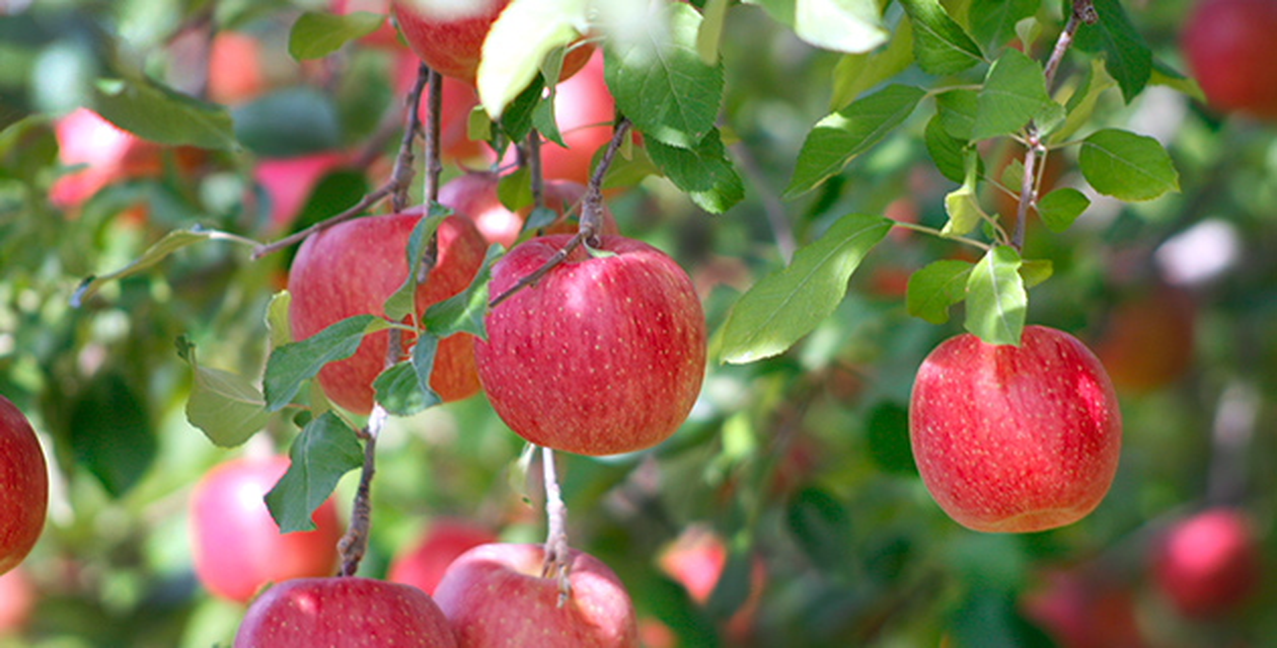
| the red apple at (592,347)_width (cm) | 7.5 |
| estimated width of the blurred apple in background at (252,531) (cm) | 9.1 |
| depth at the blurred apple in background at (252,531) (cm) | 105.0 |
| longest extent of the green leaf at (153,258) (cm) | 6.7 |
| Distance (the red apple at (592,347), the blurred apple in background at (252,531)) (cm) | 53.3 |
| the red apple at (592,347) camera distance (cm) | 57.6 |
